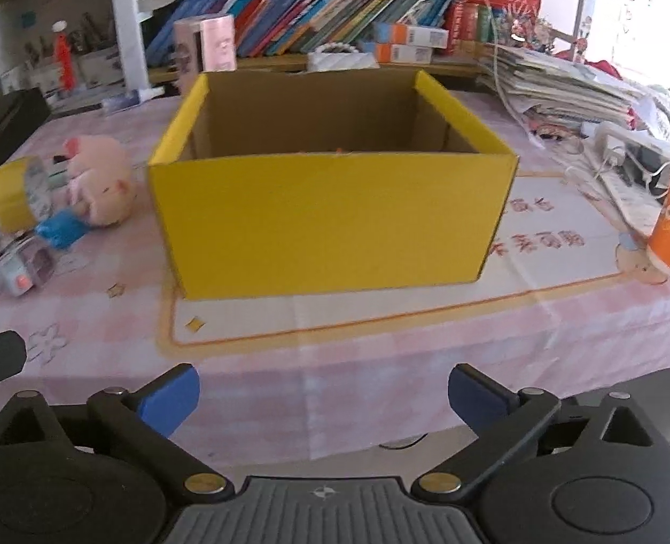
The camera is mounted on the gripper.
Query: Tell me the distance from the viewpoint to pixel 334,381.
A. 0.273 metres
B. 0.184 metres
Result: A. 0.273 metres
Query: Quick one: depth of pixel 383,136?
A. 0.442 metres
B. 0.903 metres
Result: A. 0.442 metres
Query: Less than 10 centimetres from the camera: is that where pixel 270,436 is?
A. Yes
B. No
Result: B. No
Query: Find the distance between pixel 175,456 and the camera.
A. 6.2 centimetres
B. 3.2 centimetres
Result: A. 6.2 centimetres
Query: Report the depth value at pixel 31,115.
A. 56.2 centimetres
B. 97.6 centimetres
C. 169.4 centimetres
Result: A. 56.2 centimetres
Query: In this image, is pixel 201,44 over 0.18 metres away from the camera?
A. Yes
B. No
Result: A. Yes
